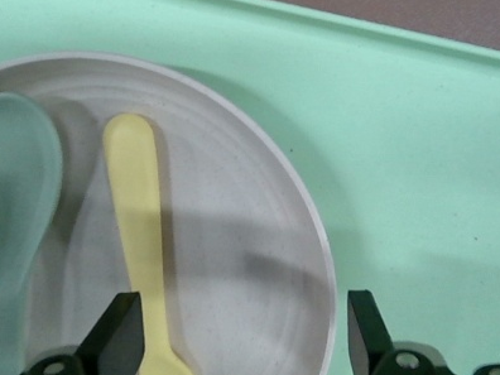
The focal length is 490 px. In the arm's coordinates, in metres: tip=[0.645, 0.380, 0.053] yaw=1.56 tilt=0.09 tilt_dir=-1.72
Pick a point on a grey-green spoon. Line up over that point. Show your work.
Grey-green spoon: at (17, 144)
Where the gripper would land: (261, 259)
Error right in the picture ≈ -0.098 m
Error up in the picture ≈ 0.053 m
Picture right, in the arm's axes = (cos(yaw), sin(yaw)) = (cos(1.56), sin(1.56)) = (0.011, 1.000)
Picture up, in the arm's axes = (-sin(yaw), cos(yaw)) = (-1.000, 0.011)
Move = error right * picture right + error up * picture up = -0.098 * (0.011, 1.000) + 0.053 * (-1.000, 0.011) = (-0.054, -0.097) m
Goal = tip + move = (0.645, 0.380) + (-0.054, -0.097) = (0.591, 0.283) m
Distance to move = sqrt((-0.054)^2 + (-0.097)^2) = 0.111 m
Lined up before moving (within 0.02 m)? 0.111 >= 0.02, so no
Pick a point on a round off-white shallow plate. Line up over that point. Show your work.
Round off-white shallow plate: at (250, 279)
Where the gripper would land: (261, 259)
Error right in the picture ≈ -0.005 m
Error up in the picture ≈ -0.009 m
Picture right, in the arm's axes = (cos(yaw), sin(yaw)) = (cos(1.56), sin(1.56)) = (0.011, 1.000)
Picture up, in the arm's axes = (-sin(yaw), cos(yaw)) = (-1.000, 0.011)
Move = error right * picture right + error up * picture up = -0.005 * (0.011, 1.000) + (-0.009) * (-1.000, 0.011) = (0.009, -0.005) m
Goal = tip + move = (0.645, 0.380) + (0.009, -0.005) = (0.654, 0.375) m
Distance to move = sqrt(0.009^2 + (-0.005)^2) = 0.010 m
Lined up before moving (within 0.02 m)? 0.010 < 0.02, so yes
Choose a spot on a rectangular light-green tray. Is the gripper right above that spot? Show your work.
Rectangular light-green tray: at (494, 188)
Where the gripper would land: (261, 259)
Error right in the picture ≈ 0.099 m
Error up in the picture ≈ 0.031 m
Picture right, in the arm's axes = (cos(yaw), sin(yaw)) = (cos(1.56), sin(1.56)) = (0.011, 1.000)
Picture up, in the arm's axes = (-sin(yaw), cos(yaw)) = (-1.000, 0.011)
Move = error right * picture right + error up * picture up = 0.099 * (0.011, 1.000) + 0.031 * (-1.000, 0.011) = (-0.030, 0.099) m
Goal = tip + move = (0.645, 0.380) + (-0.030, 0.099) = (0.615, 0.479) m
Distance to move = sqrt((-0.030)^2 + 0.099^2) = 0.103 m
Lined up (within 0.02 m)? 0.103 >= 0.02, so no
